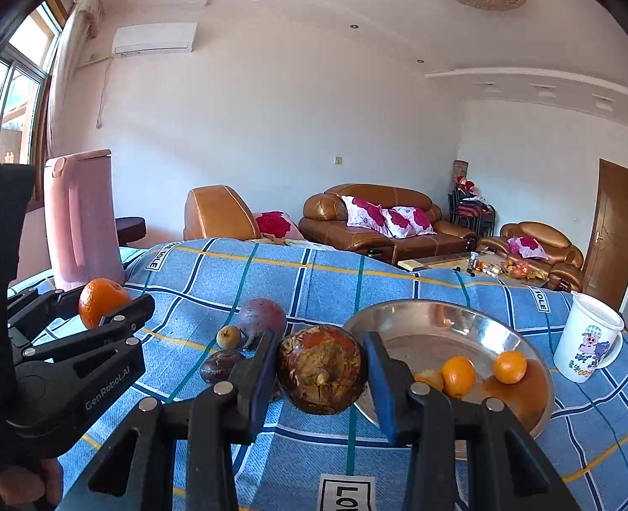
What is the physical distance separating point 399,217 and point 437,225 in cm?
93.2

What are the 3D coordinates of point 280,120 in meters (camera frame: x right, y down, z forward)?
(-0.347, -1.374, 2.366)

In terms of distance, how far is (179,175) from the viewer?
206.5cm

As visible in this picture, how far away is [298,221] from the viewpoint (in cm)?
278.0

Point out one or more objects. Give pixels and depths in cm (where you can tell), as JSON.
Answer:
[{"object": "small yellowish fruit", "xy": [229, 336], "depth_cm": 24.7}, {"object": "purple fruit", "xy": [261, 317], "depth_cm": 25.1}, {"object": "white cartoon mug", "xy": [588, 338]}, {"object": "brown mottled fruit", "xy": [321, 369], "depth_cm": 9.3}, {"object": "steel bowl", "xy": [523, 340], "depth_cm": 21.7}]

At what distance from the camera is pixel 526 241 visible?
8.120ft

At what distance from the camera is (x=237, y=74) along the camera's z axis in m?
2.00

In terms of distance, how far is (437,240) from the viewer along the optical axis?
2644mm

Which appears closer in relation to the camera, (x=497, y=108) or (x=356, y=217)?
(x=356, y=217)

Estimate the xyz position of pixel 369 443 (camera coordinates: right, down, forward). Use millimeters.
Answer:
(41, 141, 154)

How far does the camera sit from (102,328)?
0.10 m

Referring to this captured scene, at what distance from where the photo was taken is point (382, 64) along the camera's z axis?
8.791 feet

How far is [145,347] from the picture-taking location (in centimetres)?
22.6

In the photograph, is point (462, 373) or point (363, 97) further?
point (363, 97)

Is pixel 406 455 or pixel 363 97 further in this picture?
pixel 363 97

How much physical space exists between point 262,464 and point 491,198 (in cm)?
451.4

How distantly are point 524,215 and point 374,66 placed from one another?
9.932 ft

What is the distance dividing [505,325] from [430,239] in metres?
2.59
